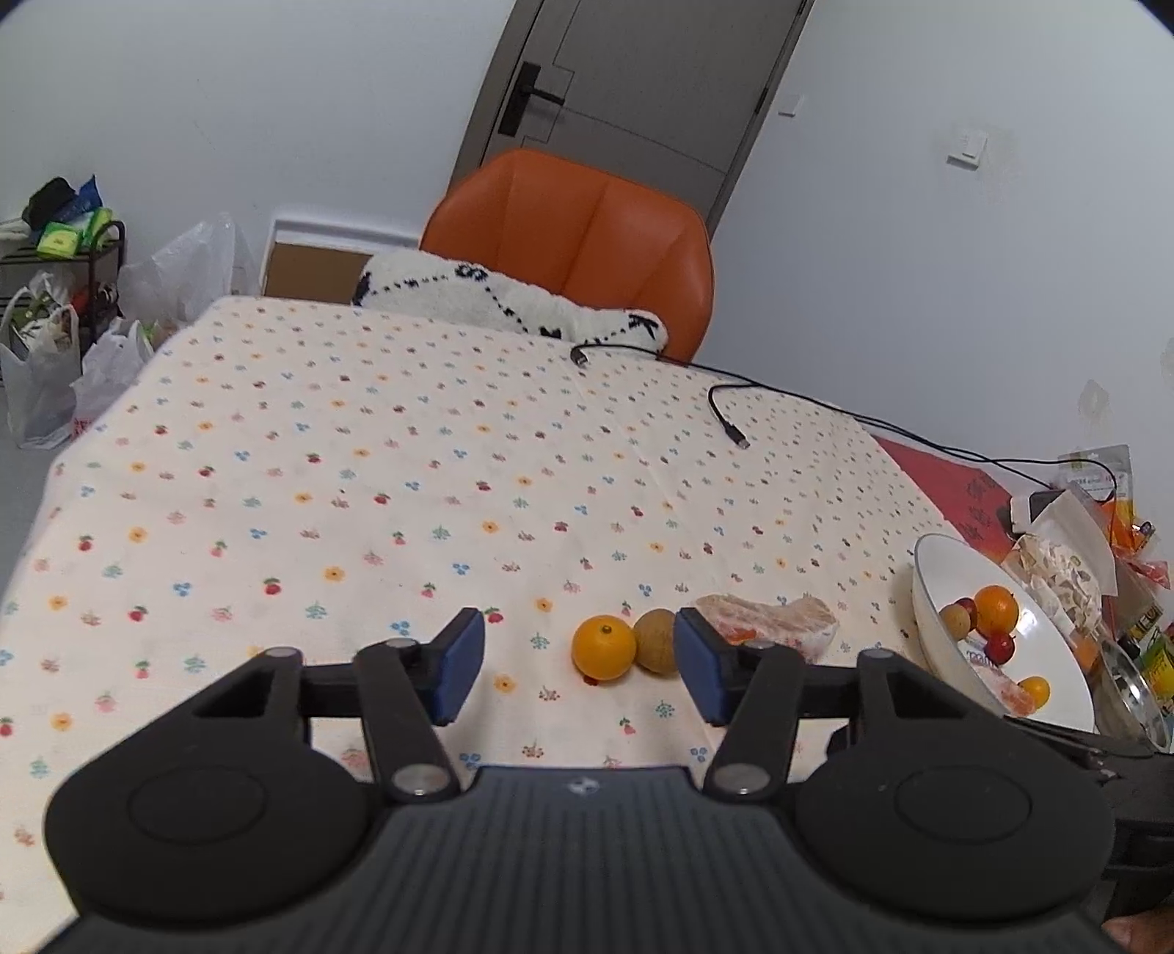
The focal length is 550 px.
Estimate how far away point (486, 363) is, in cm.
39.7
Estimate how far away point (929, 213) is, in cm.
94.1
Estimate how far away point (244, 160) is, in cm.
109.4
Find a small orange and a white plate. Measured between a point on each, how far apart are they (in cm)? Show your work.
Small orange: pixel (605, 641), depth ≈ 19.7 cm
White plate: pixel (952, 571), depth ≈ 35.0 cm
Gap in the image plane ≈ 27.7 cm
Depth gap = 35.0 - 19.7 = 15.3 cm
Total distance = √(gap in the image plane² + depth gap²) = √(27.7² + 15.3²) = 31.6 cm
